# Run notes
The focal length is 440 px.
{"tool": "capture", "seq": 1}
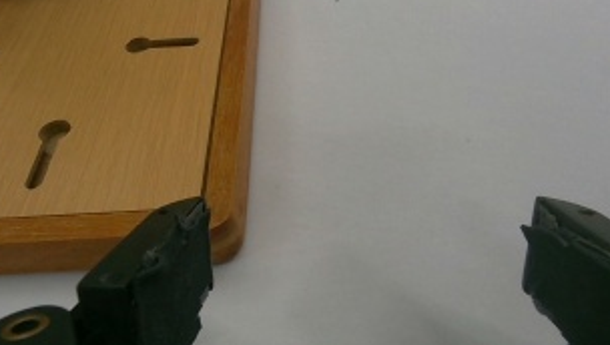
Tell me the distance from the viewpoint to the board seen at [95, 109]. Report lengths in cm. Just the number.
15.5
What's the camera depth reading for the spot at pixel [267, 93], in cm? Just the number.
18.5
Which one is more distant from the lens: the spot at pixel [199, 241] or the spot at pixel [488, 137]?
spot at pixel [488, 137]
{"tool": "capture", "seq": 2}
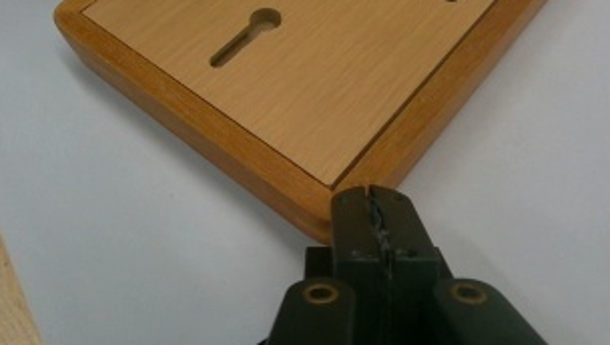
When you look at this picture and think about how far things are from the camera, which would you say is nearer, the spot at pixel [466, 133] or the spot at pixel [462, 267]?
spot at pixel [462, 267]
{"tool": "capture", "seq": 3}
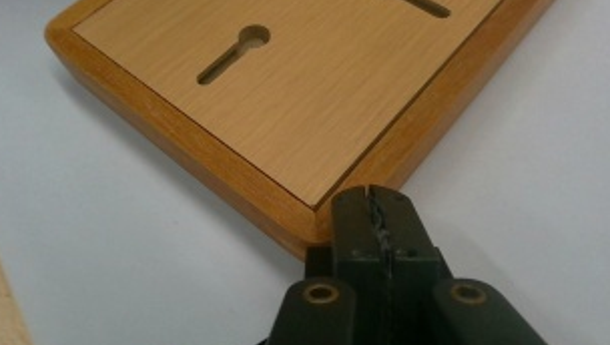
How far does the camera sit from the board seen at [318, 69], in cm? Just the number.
11.8
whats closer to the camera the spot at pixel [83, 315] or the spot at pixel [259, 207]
spot at pixel [259, 207]
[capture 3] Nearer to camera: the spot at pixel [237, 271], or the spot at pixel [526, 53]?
spot at pixel [237, 271]
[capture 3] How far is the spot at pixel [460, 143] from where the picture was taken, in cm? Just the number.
13.9
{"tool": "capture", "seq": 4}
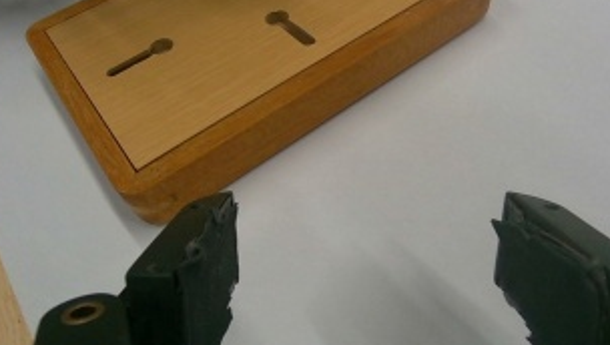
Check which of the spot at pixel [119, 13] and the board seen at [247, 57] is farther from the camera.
spot at pixel [119, 13]
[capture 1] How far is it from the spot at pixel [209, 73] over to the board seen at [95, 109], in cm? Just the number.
4.1
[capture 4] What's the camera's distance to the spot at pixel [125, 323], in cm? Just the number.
6.2
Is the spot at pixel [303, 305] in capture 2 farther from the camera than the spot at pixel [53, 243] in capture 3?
no
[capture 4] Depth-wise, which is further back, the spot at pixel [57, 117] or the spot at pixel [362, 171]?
spot at pixel [57, 117]
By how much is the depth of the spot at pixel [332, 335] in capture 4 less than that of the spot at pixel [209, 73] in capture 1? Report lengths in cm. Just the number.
3.9
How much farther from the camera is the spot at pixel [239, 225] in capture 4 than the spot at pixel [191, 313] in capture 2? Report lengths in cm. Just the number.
3.1
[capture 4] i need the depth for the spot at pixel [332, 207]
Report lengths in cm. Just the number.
15.0
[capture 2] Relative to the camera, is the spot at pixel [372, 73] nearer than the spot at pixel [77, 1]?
yes
